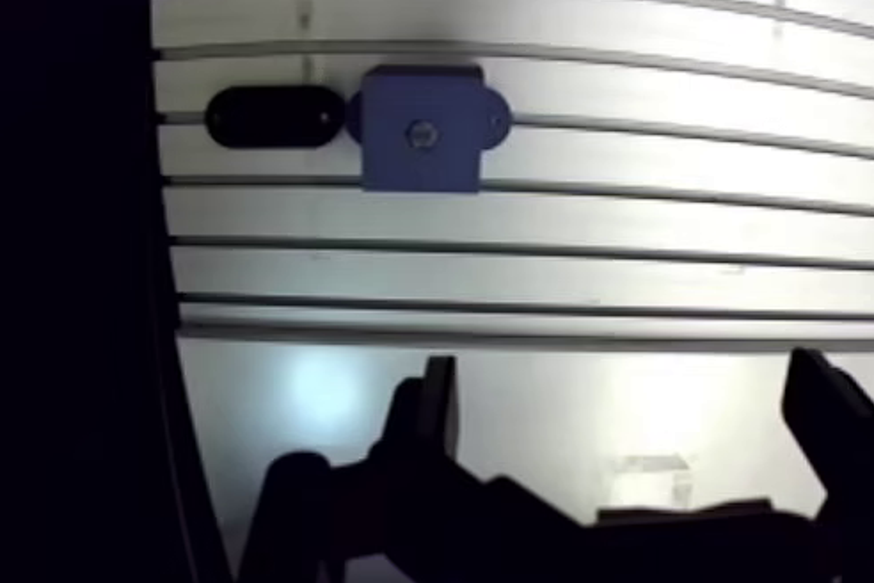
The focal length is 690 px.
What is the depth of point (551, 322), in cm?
54.8
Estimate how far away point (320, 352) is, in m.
0.54
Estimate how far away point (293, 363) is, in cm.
53.9
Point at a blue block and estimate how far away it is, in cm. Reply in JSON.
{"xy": [398, 159], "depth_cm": 41.7}
